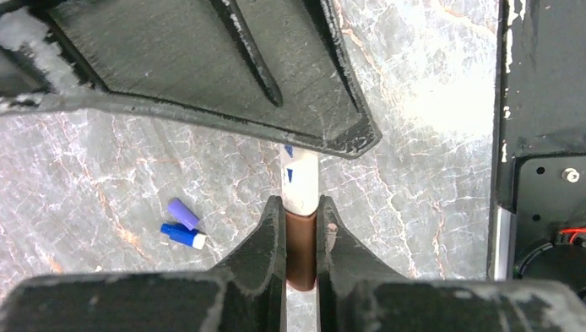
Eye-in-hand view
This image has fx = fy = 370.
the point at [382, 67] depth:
27.1 centimetres
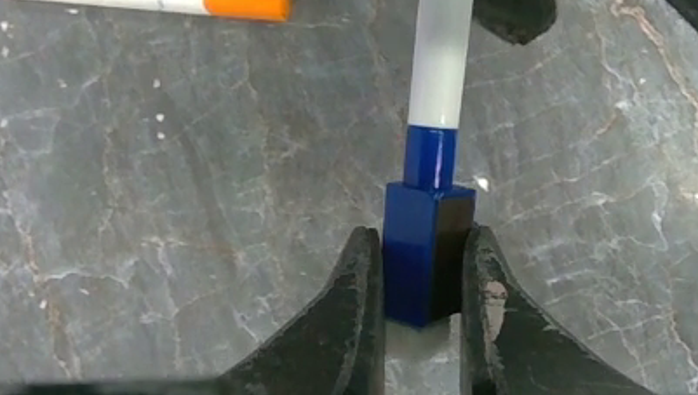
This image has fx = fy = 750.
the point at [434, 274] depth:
12.6 centimetres
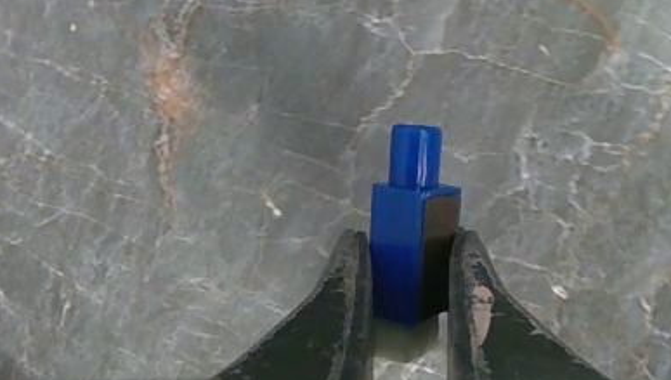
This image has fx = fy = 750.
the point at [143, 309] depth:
20.5 centimetres
